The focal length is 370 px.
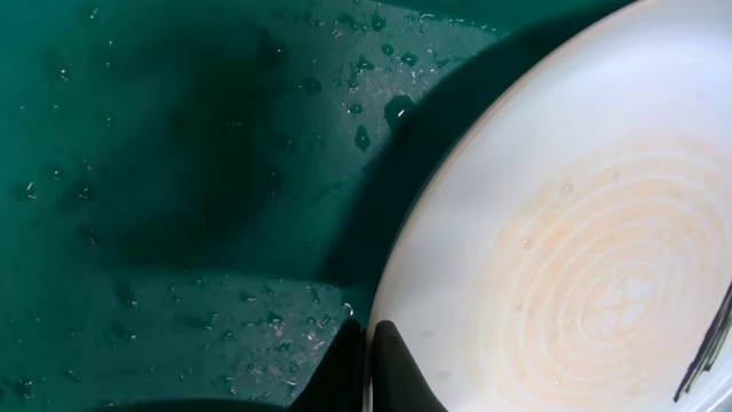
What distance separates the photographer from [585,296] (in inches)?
4.66

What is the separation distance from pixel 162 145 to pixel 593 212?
0.120m

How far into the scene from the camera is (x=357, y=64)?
0.096m

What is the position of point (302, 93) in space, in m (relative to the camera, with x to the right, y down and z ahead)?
(-0.017, -0.029, 0.095)

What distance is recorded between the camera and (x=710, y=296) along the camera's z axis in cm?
13.4

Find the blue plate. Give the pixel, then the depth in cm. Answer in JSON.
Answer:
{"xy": [573, 229], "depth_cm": 10.9}

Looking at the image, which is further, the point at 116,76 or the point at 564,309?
the point at 564,309

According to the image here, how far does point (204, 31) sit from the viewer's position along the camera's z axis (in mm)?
87

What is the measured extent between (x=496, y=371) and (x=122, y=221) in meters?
0.119

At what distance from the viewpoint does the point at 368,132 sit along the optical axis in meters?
0.101

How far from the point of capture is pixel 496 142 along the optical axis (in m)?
0.097

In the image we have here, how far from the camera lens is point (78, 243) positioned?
9.5cm

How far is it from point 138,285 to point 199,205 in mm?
28

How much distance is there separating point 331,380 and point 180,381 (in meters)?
0.072

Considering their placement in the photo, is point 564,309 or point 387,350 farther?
point 564,309

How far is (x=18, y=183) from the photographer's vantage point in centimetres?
8.9

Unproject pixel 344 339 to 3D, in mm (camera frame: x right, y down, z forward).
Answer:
(-5, 29, 80)

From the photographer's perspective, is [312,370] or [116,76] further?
[312,370]

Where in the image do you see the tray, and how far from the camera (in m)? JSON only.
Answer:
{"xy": [172, 172], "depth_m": 0.094}
